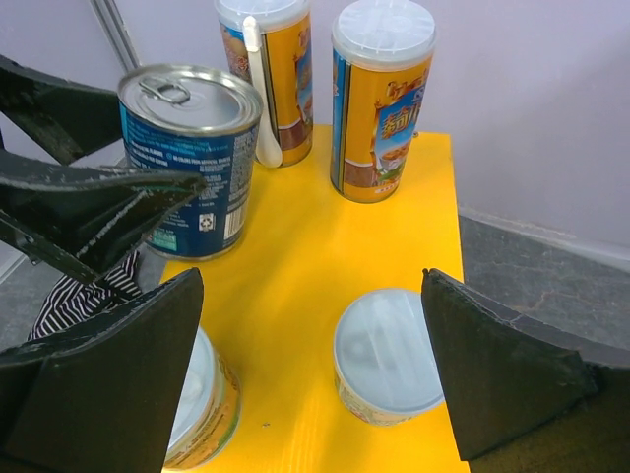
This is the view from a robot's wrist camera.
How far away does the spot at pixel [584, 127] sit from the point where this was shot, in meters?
0.537
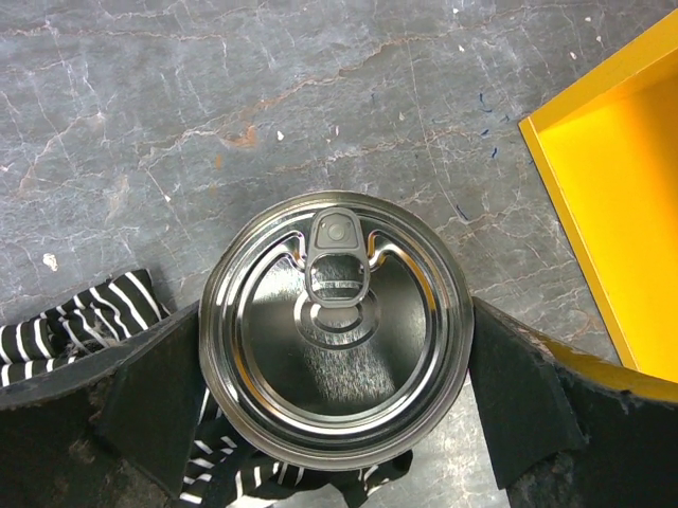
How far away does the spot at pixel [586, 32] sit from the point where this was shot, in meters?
0.259
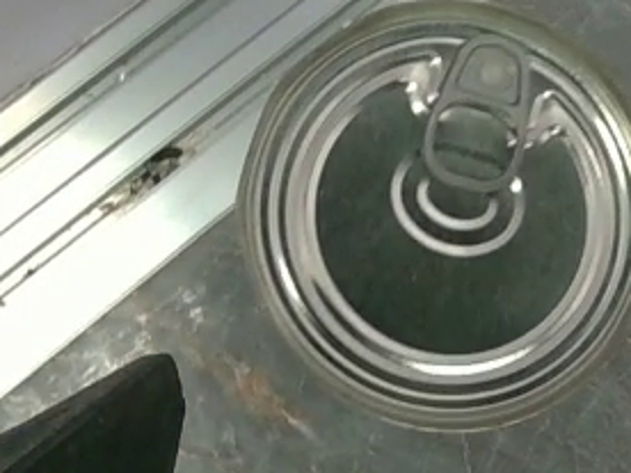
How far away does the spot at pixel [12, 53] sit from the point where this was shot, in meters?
0.299
